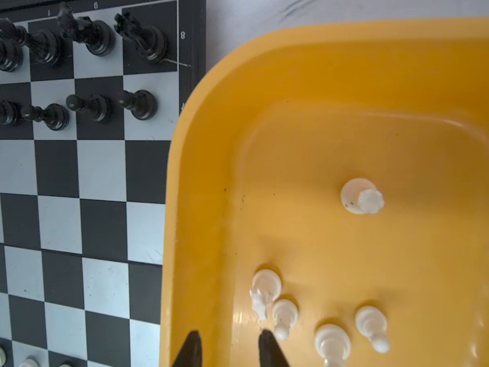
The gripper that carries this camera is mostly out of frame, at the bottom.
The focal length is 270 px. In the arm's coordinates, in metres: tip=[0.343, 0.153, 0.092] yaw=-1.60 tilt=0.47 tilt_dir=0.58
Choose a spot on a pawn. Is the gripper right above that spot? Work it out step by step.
Pawn: pixel (139, 102)
Going straight down, the gripper lands at: (255, 276)
Offset right in the image ≈ -0.061 m
Offset up in the image ≈ 0.091 m
Image right, in the arm's axes = (cos(yaw), sin(yaw)) = (cos(-1.60), sin(-1.60)) = (-0.029, -1.000)
Image up, in the arm's axes = (-sin(yaw), cos(yaw)) = (1.000, -0.029)
Move = offset right · image right + offset up · image up = -0.061 · (-0.029, -1.000) + 0.091 · (1.000, -0.029) = (0.093, 0.058) m
Target = tip + move = (0.343, 0.153) + (0.093, 0.058) = (0.436, 0.211) m
Distance to move = √(0.093² + 0.058²) = 0.110 m
Lined up (within 0.02 m)? 0.110 ≥ 0.02, so no
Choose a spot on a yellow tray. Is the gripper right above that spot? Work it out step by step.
Yellow tray: pixel (472, 112)
Going straight down, the gripper lands at: (255, 276)
Offset right in the image ≈ 0.101 m
Offset up in the image ≈ 0.081 m
Image right, in the arm's axes = (cos(yaw), sin(yaw)) = (cos(-1.60), sin(-1.60)) = (-0.029, -1.000)
Image up, in the arm's axes = (-sin(yaw), cos(yaw)) = (1.000, -0.029)
Move = offset right · image right + offset up · image up = 0.101 · (-0.029, -1.000) + 0.081 · (1.000, -0.029) = (0.078, -0.103) m
Target = tip + move = (0.343, 0.153) + (0.078, -0.103) = (0.421, 0.050) m
Distance to move = √(0.078² + (-0.103)²) = 0.129 m
Lined up (within 0.02 m)? 0.129 ≥ 0.02, so no
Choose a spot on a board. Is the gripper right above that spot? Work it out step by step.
Board: pixel (21, 215)
Going straight down, the gripper lands at: (255, 276)
Offset right in the image ≈ -0.169 m
Offset up in the image ≈ 0.026 m
Image right, in the arm's axes = (cos(yaw), sin(yaw)) = (cos(-1.60), sin(-1.60)) = (-0.029, -1.000)
Image up, in the arm's axes = (-sin(yaw), cos(yaw)) = (1.000, -0.029)
Move = offset right · image right + offset up · image up = -0.169 · (-0.029, -1.000) + 0.026 · (1.000, -0.029) = (0.031, 0.168) m
Target = tip + move = (0.343, 0.153) + (0.031, 0.168) = (0.374, 0.321) m
Distance to move = √(0.031² + 0.168²) = 0.171 m
Lined up (within 0.02 m)? 0.171 ≥ 0.02, so no
